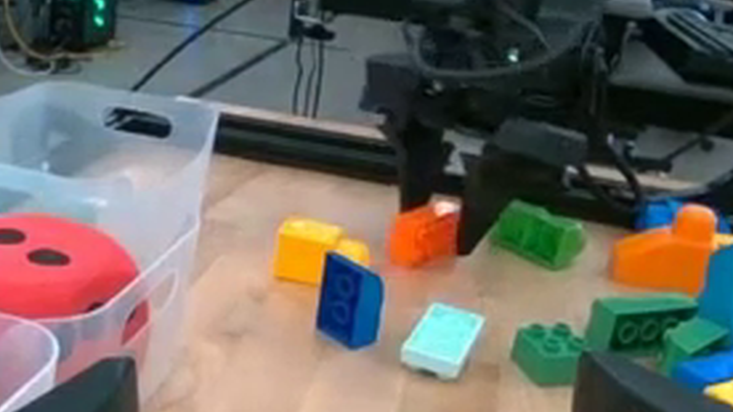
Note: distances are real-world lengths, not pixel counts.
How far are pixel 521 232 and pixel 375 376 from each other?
24.7cm

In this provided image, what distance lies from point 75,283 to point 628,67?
2.648ft

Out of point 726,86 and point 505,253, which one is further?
point 726,86

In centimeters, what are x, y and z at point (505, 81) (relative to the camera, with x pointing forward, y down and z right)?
(55.7, -7.8, 8.6)

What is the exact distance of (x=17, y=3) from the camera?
3872 mm

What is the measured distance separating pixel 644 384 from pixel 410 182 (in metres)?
0.54

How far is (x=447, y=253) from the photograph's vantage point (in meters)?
0.64

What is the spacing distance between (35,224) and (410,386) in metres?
0.21

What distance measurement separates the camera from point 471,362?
493mm

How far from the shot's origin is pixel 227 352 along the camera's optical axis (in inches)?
18.19

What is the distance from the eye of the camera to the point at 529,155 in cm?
55.0

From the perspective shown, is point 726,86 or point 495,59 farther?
point 726,86

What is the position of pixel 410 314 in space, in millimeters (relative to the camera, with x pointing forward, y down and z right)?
(539, 68, 26)

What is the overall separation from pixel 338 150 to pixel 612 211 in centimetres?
24.9

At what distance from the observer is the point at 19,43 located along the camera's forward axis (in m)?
3.91

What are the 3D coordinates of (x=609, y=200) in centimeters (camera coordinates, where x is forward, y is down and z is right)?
(76.6, -0.4, 20.6)

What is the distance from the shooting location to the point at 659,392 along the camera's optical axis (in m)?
0.09

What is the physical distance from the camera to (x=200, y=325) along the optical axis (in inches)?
19.18

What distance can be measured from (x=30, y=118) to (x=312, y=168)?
0.899ft

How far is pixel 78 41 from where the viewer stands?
13.074 feet
